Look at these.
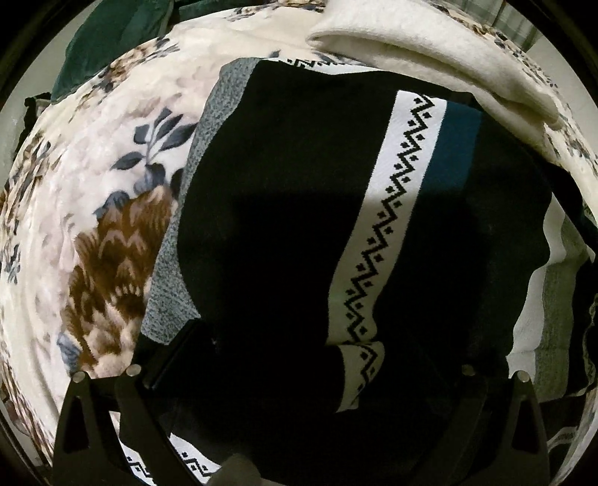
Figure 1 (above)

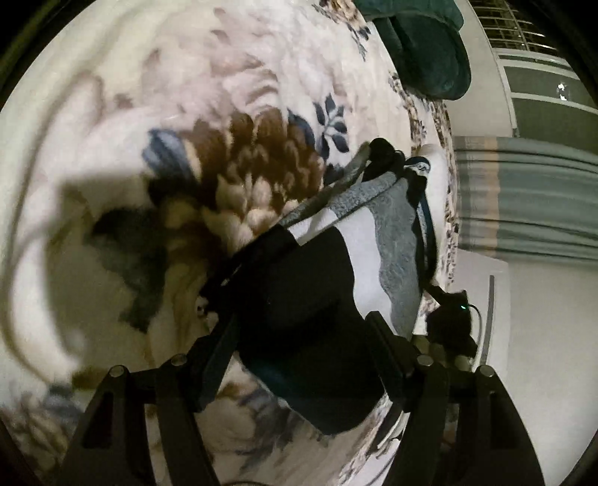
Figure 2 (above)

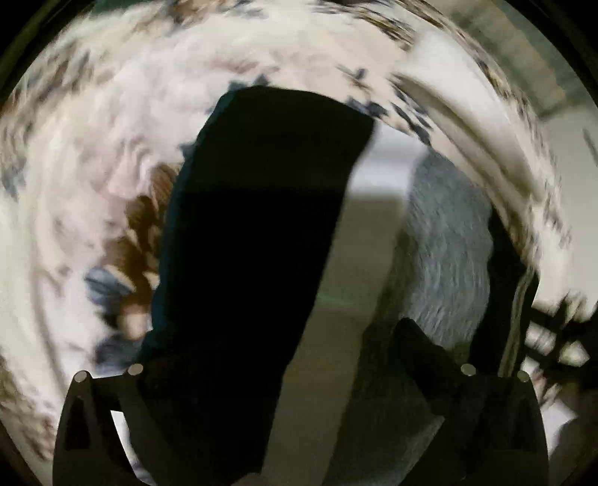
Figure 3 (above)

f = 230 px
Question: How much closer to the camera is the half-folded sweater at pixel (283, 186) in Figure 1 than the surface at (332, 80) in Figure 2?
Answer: 9.0 cm

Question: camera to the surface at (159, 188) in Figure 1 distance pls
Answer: 11.0 cm

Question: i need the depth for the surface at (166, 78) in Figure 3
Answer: 12.3 cm

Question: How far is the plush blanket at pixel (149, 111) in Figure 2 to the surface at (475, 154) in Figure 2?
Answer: 157.7 cm

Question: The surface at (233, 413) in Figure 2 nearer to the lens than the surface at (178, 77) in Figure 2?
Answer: No

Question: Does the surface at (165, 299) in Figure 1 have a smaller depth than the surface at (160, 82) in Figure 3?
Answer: Yes

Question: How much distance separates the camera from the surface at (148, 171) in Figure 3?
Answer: 11.2 cm

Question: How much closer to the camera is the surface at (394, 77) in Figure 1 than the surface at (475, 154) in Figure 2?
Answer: 88.8 cm

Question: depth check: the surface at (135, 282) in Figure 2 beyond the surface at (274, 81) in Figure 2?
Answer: No

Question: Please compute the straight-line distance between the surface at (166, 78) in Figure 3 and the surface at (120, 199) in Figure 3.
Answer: 11.4 cm

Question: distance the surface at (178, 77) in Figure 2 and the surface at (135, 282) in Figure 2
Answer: 11.0 cm

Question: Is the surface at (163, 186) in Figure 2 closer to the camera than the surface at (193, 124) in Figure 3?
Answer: Yes

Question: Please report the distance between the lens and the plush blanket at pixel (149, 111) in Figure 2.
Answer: 7.8 cm

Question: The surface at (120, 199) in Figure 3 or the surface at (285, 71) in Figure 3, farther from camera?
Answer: The surface at (285, 71) in Figure 3

